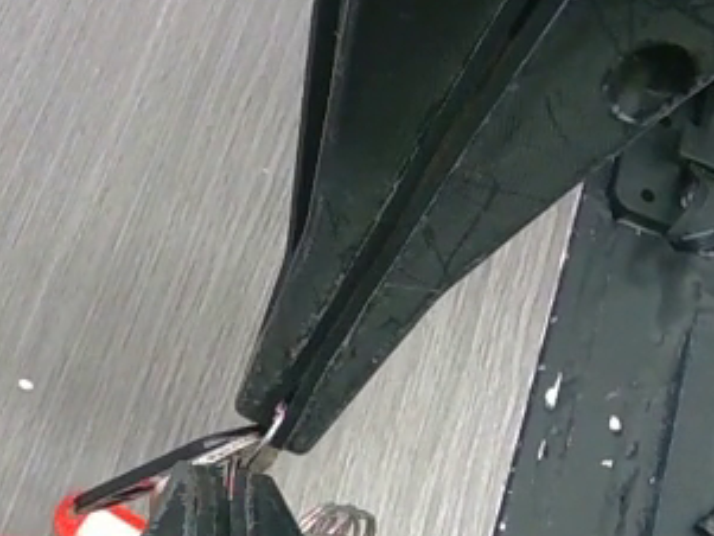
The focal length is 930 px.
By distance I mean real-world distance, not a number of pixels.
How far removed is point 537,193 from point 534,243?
303 mm

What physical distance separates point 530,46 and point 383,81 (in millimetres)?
17

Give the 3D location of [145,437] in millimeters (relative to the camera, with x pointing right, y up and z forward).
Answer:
(-80, -64, 343)

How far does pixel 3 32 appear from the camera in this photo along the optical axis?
39.3cm

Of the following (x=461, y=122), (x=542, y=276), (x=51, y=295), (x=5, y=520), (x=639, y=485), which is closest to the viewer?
(x=461, y=122)

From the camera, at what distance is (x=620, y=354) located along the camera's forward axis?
0.40m

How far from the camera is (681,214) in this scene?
0.43 m

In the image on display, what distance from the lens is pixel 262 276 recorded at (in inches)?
14.94

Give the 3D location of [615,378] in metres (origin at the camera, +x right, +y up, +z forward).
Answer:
(0.107, -0.047, 0.399)

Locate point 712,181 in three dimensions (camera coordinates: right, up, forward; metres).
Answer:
(0.156, 0.037, 0.438)

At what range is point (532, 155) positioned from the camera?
113 millimetres

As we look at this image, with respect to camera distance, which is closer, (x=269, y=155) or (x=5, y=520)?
(x=5, y=520)

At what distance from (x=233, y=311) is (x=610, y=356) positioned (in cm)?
15.9

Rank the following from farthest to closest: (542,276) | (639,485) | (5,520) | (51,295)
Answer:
(542,276) > (639,485) > (51,295) > (5,520)

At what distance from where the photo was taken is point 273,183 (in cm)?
39.6

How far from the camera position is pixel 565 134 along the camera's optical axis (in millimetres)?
111

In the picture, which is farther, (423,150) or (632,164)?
(632,164)

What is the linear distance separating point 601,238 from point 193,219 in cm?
17.7

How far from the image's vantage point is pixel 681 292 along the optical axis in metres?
0.42

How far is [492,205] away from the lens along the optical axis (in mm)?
118

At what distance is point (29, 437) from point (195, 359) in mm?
70

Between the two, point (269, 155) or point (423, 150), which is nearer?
point (423, 150)
